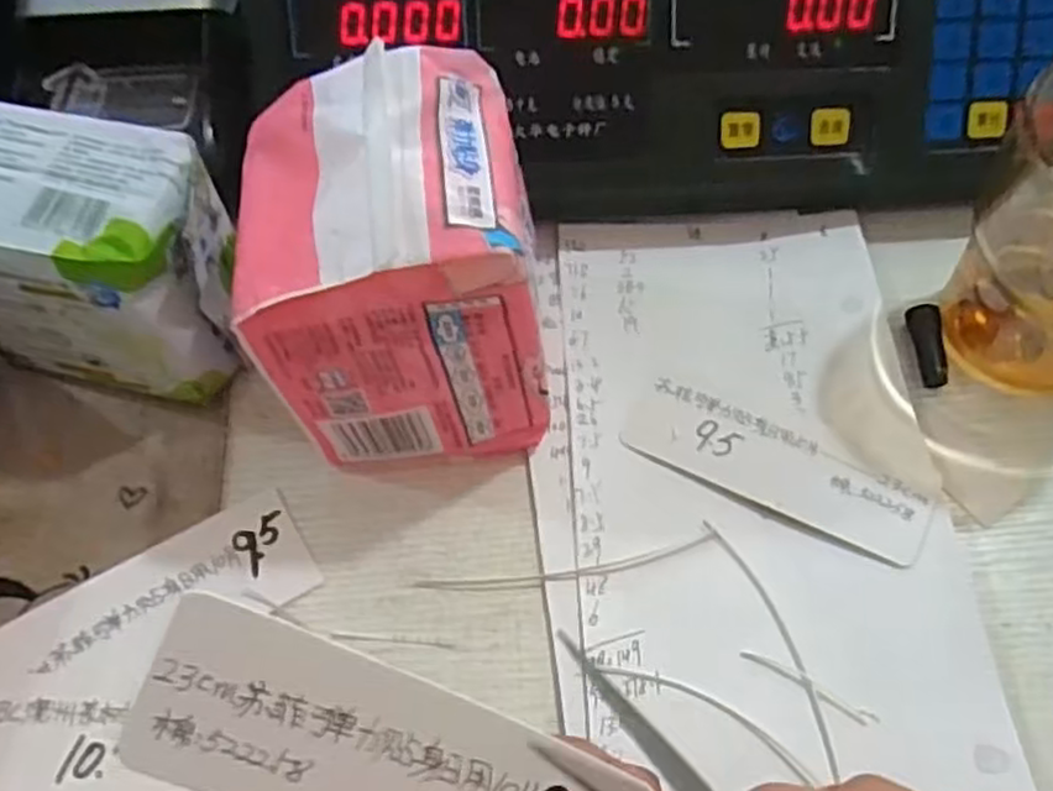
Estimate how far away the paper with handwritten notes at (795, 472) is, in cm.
31.8
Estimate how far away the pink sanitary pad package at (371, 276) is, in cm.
30.0
